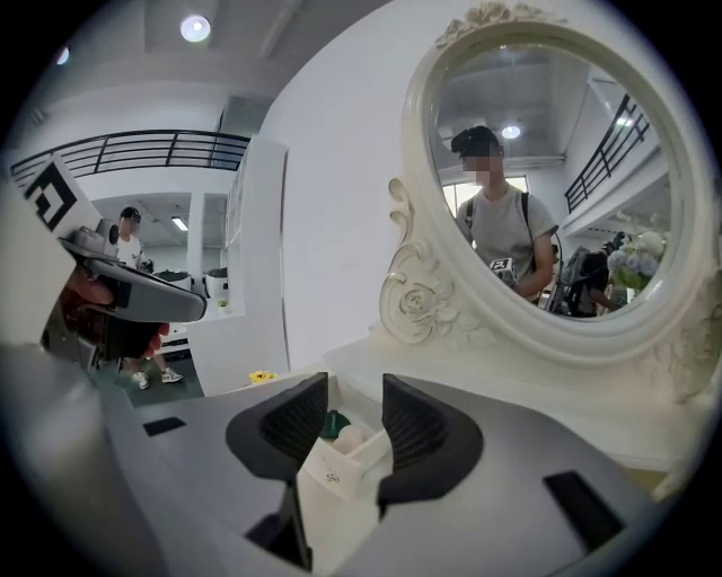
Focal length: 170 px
Estimate the real-world distance between the point at (503, 308) and the point at (426, 310). Measure in metres. Round it. -> 0.11
The point at (503, 308) closer than 0.43 m to the lens? Reply YES or NO. -> YES
I'm trying to figure out how much farther back the point at (426, 310) is than the point at (493, 308). Any idea, in metres? Round it. -> 0.07
what depth is the point at (507, 283) at
Measure in metres. Round it. -> 0.19
Which one is more in the foreground, the point at (336, 249) or the point at (484, 196)? -> point at (484, 196)
Find the distance between the point at (414, 143) and the camera. Measure in metres. Round it. -> 0.24
